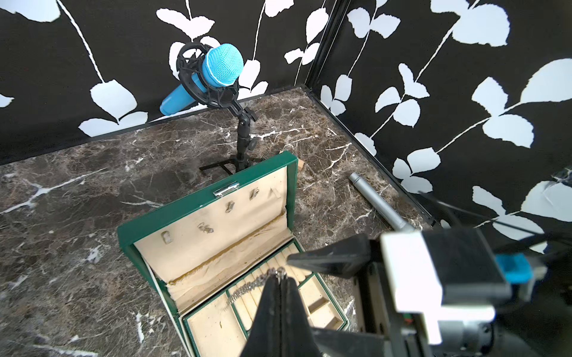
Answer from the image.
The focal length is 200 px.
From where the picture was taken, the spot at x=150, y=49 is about 414 millimeters away.
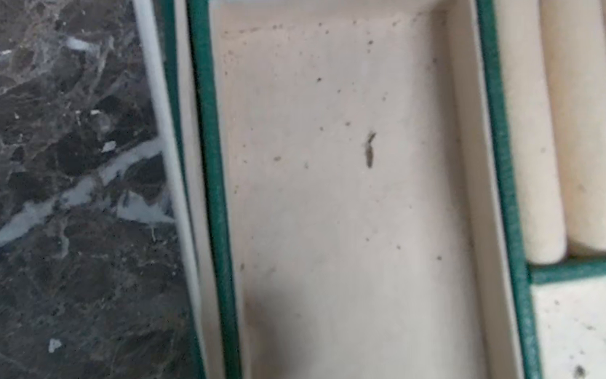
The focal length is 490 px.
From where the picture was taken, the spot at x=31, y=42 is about 157 millimeters away.
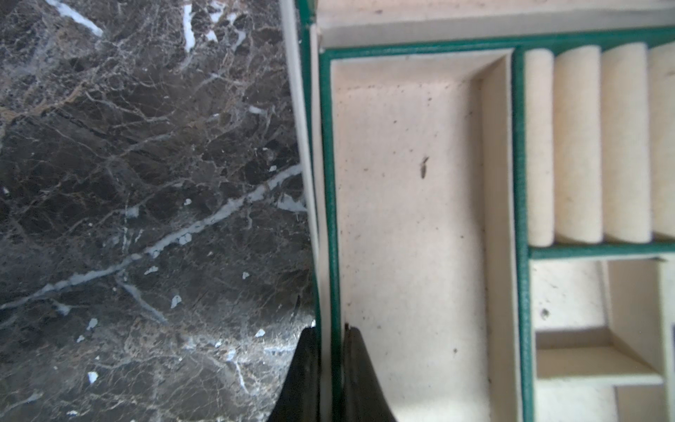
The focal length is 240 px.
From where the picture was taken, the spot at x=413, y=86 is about 104 millimeters away.
